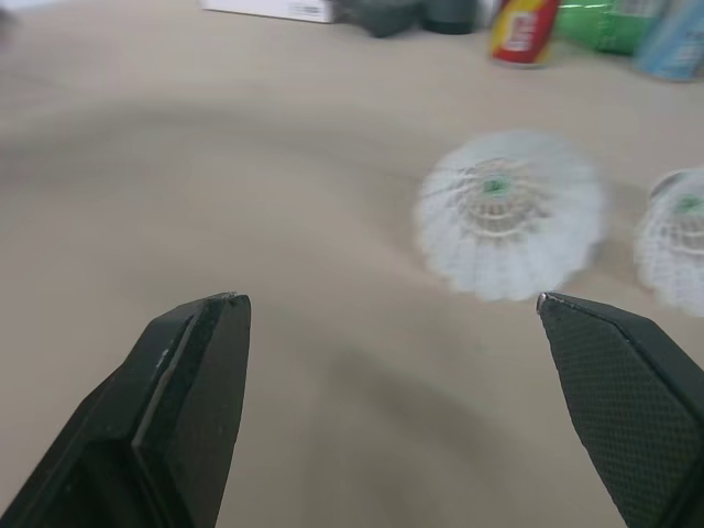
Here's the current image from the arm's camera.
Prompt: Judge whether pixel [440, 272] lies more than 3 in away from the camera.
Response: Yes.

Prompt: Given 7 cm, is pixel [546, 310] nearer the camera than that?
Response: No.

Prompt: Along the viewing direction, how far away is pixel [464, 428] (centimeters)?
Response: 11.3 cm from the camera.

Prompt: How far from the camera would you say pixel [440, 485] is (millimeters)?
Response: Close to 99 mm.

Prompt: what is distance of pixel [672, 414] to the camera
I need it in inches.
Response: About 2.4 in from the camera.

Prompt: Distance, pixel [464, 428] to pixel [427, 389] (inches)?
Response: Around 0.7 in, point to point.

